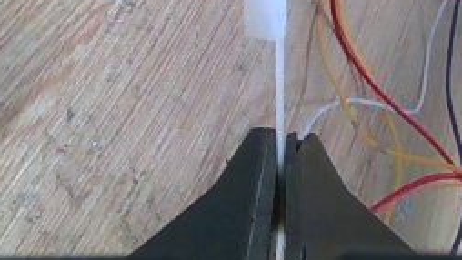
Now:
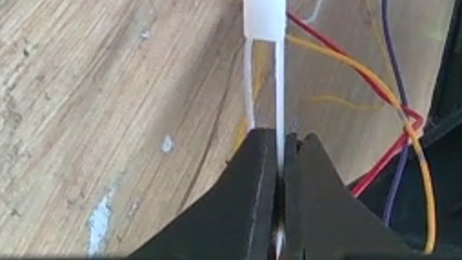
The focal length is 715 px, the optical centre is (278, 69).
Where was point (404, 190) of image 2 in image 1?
out of view
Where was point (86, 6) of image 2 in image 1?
[184, 128]
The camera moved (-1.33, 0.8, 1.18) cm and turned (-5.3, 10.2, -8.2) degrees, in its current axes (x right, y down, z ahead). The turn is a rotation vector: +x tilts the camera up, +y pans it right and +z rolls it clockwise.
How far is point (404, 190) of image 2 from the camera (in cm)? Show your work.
Same point in image 1: out of view, so can't triangulate
Estimated depth ≈ 21.3 cm
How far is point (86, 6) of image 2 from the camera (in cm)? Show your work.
Same point in image 1: (184, 128)
Lens distortion: small
Without the rotation = (184, 128) rotated by (5.3, -10.2, 8.2) degrees = (48, 39)
Parallax in x = 48 − 86 = -38 px
Pixels from centre = 48 − 278 = -230 px
Depth = (focal length × move right − pixels from centre × move ahead) / parallax = (715 × (-1.33) − (-230) × 1.18) / (-38) = (-950.95 − (-271.4)) / (-38) = -679.55 / (-38) = 17.9 cm
